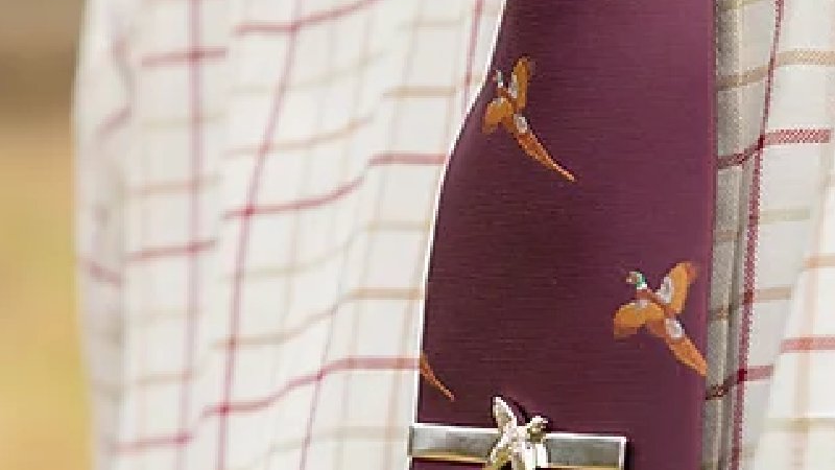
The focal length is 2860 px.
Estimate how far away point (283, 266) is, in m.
0.852
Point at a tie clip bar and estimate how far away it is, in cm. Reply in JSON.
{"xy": [552, 445], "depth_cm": 71.2}
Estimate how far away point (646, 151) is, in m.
0.711
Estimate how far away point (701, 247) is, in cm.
70.3
